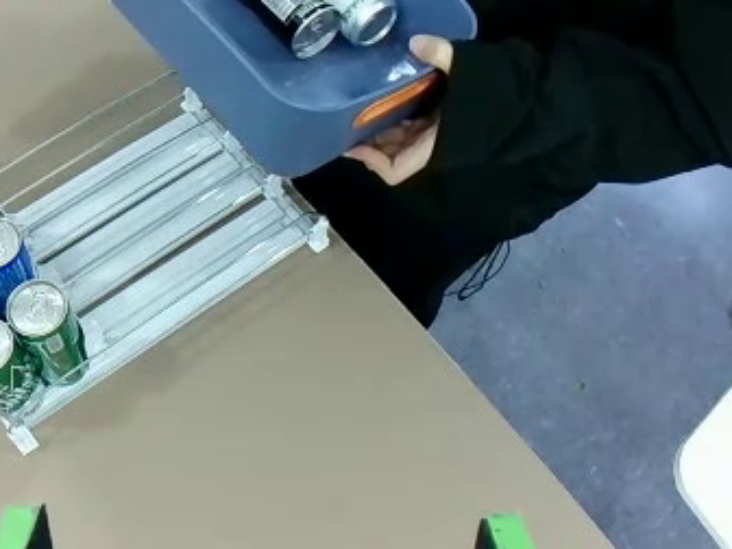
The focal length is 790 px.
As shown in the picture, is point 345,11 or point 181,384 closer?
point 345,11

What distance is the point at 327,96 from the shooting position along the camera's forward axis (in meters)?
0.62

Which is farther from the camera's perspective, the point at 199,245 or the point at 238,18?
the point at 199,245

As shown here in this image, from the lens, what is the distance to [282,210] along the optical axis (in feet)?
2.73

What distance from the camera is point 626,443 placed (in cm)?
178.7

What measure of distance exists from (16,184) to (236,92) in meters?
0.39

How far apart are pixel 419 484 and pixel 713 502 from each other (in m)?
0.34

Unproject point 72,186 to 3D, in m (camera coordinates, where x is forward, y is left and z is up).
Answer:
(0.802, 0.314, 0.098)

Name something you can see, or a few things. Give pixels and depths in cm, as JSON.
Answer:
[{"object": "table", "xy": [273, 489], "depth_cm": 70.0}]

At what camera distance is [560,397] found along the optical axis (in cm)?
180.5

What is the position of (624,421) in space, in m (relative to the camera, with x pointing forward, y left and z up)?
(1.812, -0.632, -0.346)

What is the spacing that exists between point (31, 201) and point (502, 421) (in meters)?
0.55

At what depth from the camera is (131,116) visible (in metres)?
0.86

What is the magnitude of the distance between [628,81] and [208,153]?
0.46 meters

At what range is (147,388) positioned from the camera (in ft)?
2.37

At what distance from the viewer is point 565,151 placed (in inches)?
24.41

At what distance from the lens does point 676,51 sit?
0.60m

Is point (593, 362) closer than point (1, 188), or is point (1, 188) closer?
point (1, 188)
